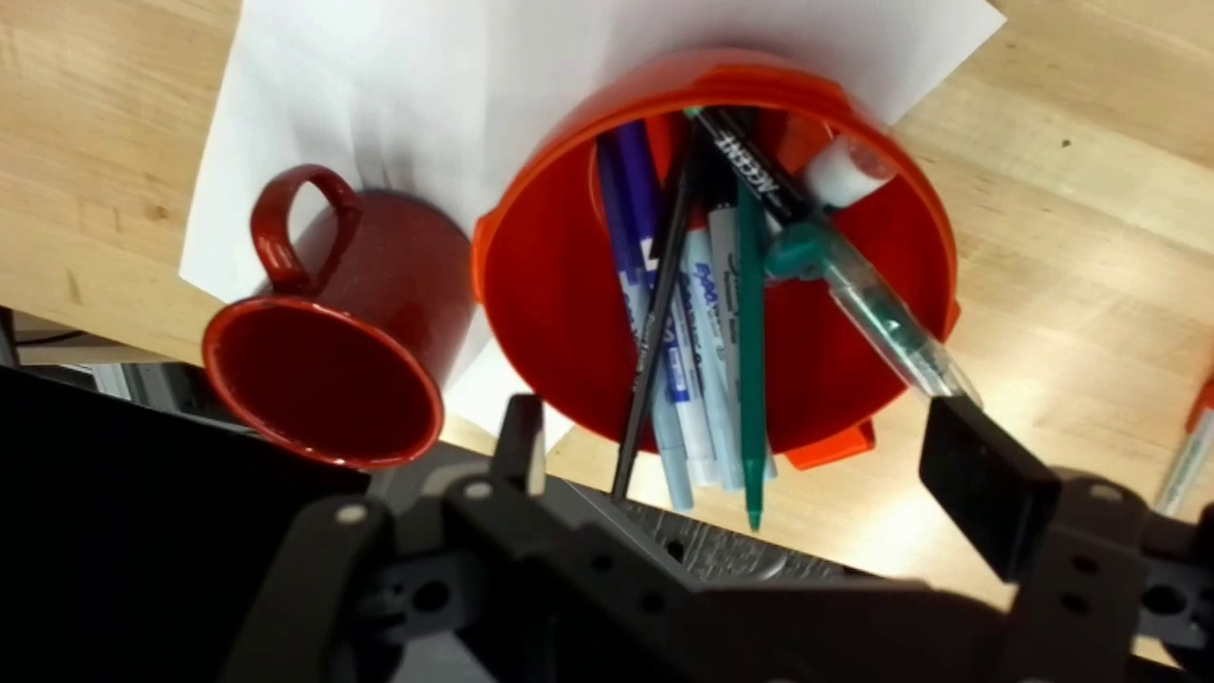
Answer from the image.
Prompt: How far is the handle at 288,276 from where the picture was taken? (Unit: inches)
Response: about 9.6 in

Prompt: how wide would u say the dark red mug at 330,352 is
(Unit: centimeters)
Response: about 7.1 cm

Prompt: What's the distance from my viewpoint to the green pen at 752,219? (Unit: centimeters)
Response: about 21.7 cm

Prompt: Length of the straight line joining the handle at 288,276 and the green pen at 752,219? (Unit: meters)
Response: about 0.159 m

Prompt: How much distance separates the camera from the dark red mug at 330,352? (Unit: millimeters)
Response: about 311 mm

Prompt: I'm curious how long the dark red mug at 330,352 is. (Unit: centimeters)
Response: about 11.4 cm

